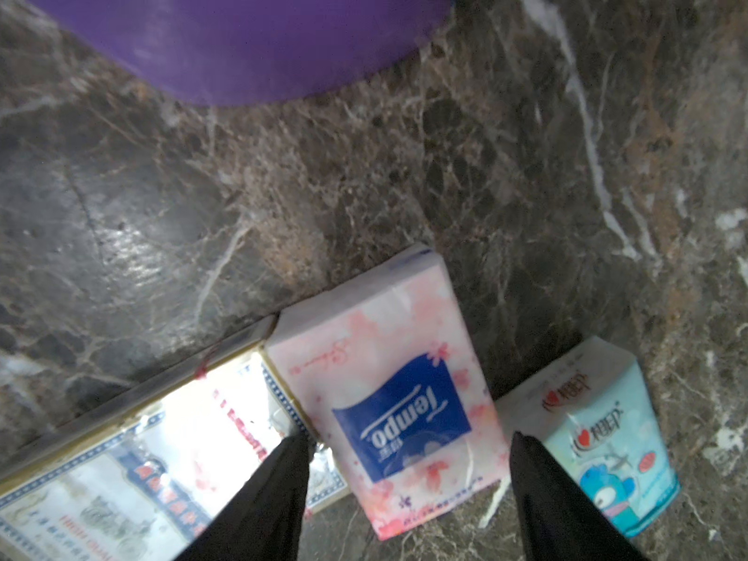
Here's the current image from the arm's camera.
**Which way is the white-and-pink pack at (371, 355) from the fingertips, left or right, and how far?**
left by 1.1 cm

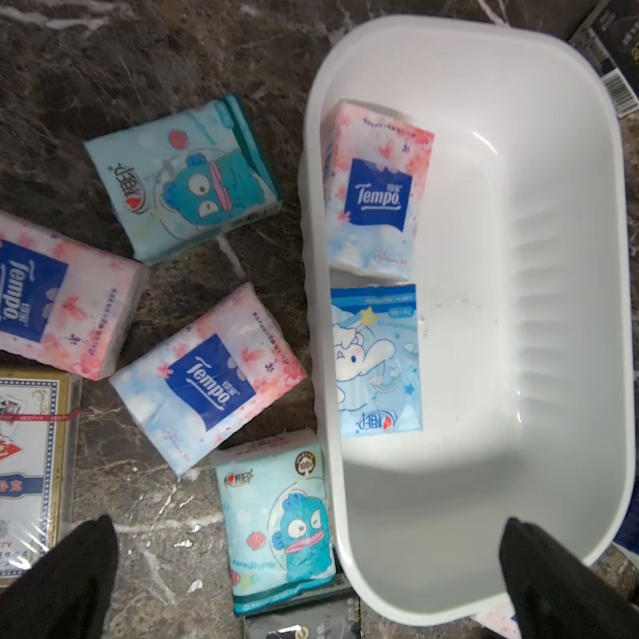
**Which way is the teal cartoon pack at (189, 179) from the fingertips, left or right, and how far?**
left by 5.7 cm

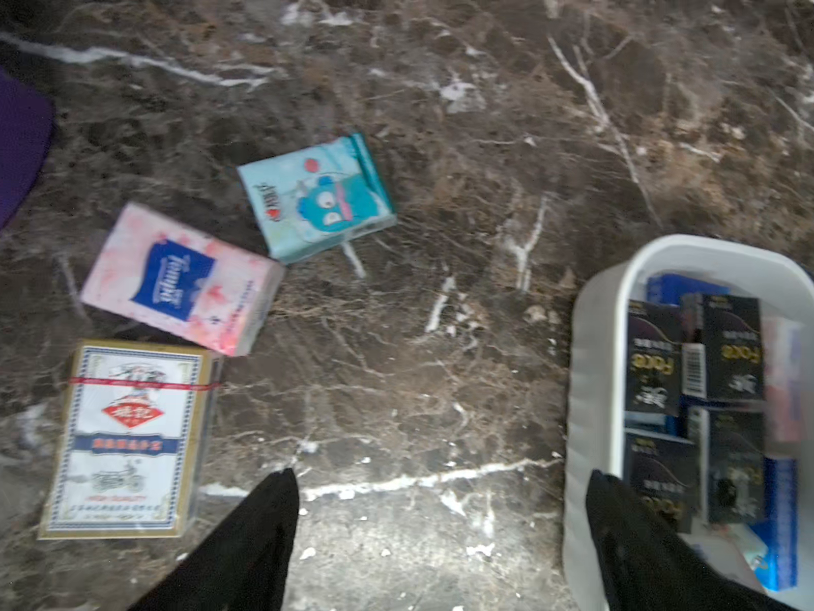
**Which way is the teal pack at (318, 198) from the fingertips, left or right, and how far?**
left by 7.3 cm

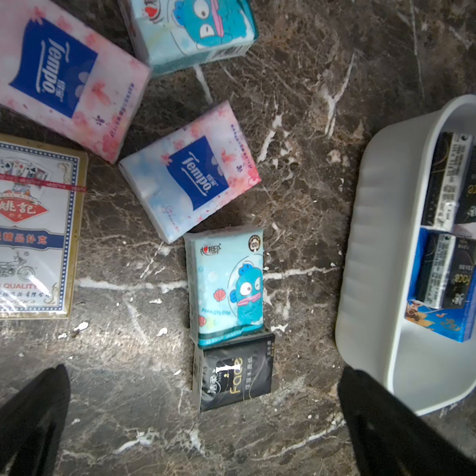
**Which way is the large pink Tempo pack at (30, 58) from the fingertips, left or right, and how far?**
left by 8.1 cm

